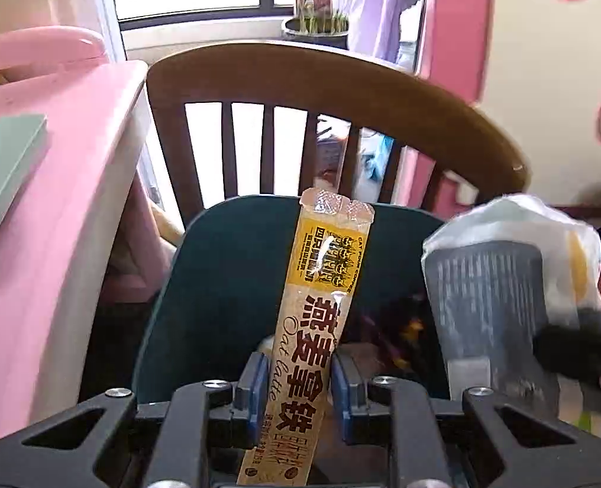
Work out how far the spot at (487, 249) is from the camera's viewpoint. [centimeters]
Around 16.1 cm
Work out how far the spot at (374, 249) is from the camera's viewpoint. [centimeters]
Around 37.6 cm
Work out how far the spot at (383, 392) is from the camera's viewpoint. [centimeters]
Around 10.0 cm
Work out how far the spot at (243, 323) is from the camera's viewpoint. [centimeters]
Around 41.9 cm
